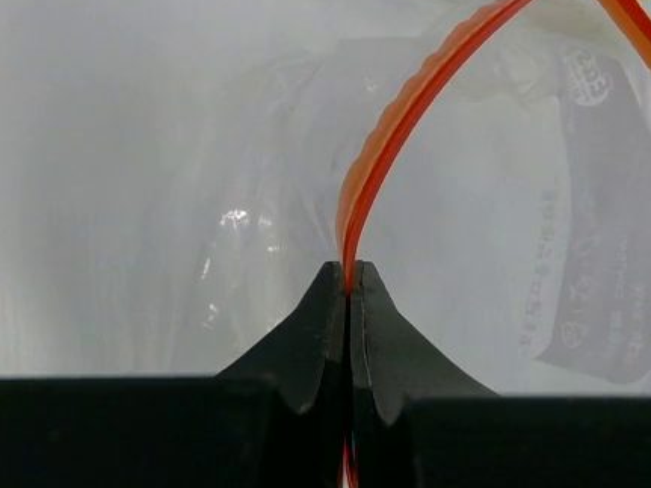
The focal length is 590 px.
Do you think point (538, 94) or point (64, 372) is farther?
point (538, 94)

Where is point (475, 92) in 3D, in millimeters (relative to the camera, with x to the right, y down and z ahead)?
(101, -102, 387)

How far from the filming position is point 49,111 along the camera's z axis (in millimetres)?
286

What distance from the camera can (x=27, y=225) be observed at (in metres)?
0.280

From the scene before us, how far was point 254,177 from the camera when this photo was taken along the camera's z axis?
0.327m

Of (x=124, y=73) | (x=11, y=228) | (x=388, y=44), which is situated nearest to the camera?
(x=11, y=228)

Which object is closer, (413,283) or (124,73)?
(124,73)

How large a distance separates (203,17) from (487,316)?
10.10 inches

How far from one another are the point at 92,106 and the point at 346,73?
0.481 feet

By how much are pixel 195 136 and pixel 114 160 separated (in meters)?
0.043

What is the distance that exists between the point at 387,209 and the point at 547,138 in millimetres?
145

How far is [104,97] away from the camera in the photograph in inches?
11.67

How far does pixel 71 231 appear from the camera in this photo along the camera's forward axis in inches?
11.33

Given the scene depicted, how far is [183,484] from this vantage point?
32 millimetres

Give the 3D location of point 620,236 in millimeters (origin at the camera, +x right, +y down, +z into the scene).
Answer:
(229, -6, 450)

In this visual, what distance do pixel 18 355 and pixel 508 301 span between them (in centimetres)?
29.3

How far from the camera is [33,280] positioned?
0.920ft

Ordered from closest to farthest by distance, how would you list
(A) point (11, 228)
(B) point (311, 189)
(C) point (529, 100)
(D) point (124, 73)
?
(A) point (11, 228), (D) point (124, 73), (B) point (311, 189), (C) point (529, 100)

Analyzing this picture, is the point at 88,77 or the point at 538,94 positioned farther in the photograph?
the point at 538,94

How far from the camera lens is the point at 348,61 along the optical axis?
0.354m

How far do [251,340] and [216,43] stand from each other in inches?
6.45

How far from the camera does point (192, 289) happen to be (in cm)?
31.0

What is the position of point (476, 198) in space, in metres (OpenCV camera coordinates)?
(0.101, -0.030, 0.389)
